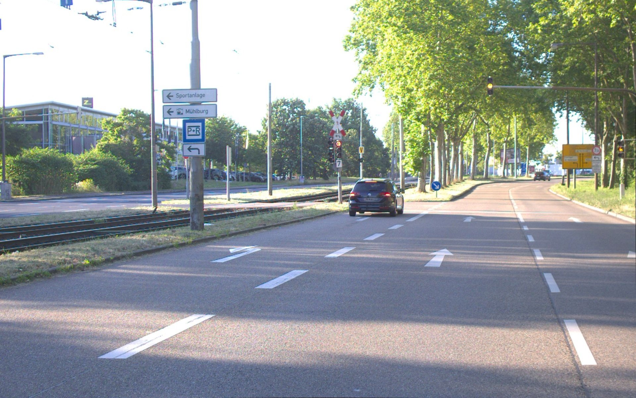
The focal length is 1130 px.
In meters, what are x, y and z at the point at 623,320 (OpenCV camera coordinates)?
(3.30, 1.34, 12.18)

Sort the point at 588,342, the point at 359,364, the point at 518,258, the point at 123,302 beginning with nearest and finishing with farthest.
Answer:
1. the point at 359,364
2. the point at 588,342
3. the point at 123,302
4. the point at 518,258

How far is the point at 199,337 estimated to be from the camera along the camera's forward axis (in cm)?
1062

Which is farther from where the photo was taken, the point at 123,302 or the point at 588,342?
the point at 123,302

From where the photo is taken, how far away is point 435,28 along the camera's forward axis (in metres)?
73.0

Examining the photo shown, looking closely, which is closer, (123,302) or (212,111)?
(123,302)

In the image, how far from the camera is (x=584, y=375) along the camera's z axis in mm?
8792

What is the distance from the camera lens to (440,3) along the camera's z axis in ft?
239

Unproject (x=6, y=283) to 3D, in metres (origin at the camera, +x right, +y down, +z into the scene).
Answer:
(-4.12, 1.17, 15.09)

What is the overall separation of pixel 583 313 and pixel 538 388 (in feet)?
15.7

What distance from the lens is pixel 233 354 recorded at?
9625mm

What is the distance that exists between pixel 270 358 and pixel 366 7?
69.8 meters

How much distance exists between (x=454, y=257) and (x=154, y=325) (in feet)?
34.8

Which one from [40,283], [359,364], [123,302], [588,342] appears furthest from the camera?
[40,283]

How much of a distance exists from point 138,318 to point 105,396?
4.22m

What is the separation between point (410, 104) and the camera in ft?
262

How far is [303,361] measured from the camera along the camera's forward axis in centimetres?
927

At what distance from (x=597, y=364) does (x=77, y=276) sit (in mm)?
9515

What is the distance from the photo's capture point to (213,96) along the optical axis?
28.3 m

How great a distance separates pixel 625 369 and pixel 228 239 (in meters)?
17.7

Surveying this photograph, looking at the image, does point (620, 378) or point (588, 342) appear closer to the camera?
point (620, 378)

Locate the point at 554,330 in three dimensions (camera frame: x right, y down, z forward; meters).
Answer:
(2.38, 1.34, 11.32)

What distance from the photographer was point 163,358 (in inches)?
372
